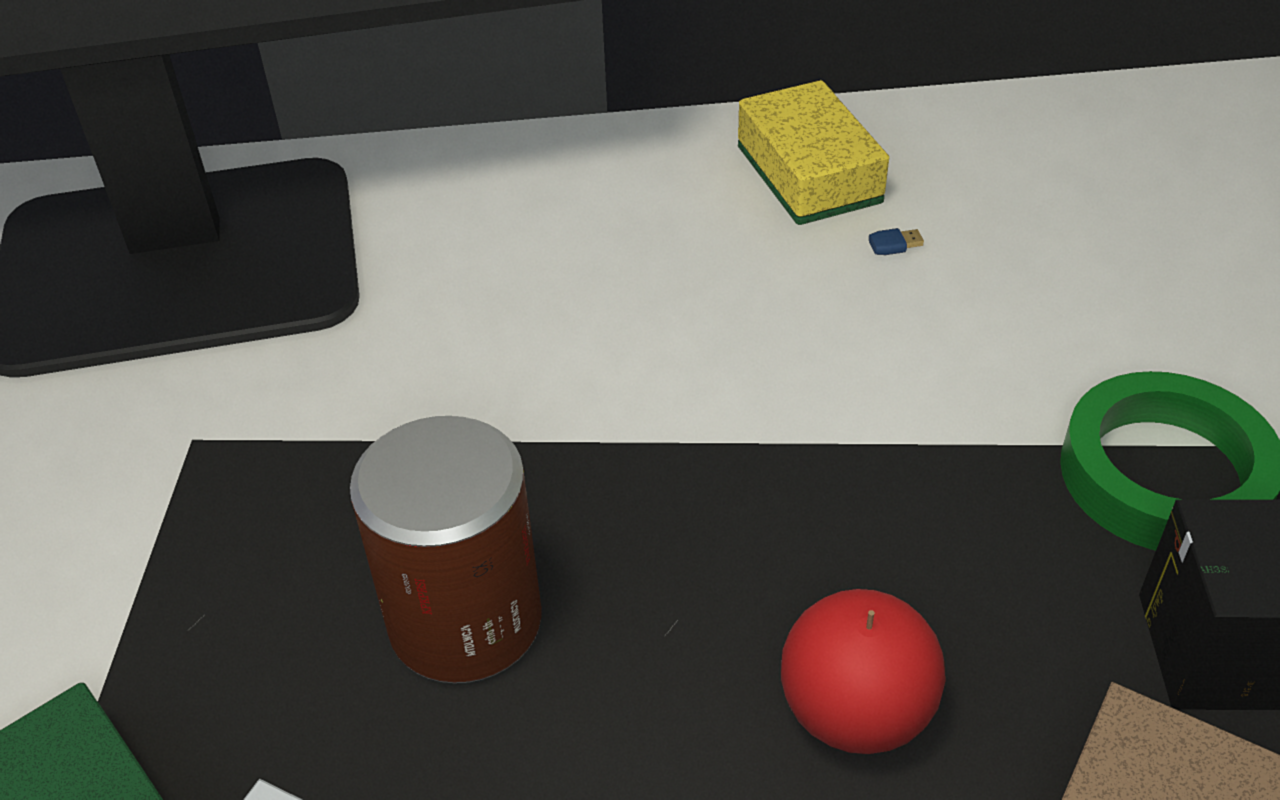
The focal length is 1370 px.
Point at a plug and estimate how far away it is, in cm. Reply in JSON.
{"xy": [894, 241], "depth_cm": 84.6}
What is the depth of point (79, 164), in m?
0.941
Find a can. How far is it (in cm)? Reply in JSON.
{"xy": [449, 546], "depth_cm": 56.2}
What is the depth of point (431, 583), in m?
0.578
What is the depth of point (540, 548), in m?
0.692
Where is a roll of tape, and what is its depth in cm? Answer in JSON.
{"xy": [1170, 407], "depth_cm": 73.2}
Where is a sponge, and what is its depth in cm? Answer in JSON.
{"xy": [812, 152], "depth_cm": 86.4}
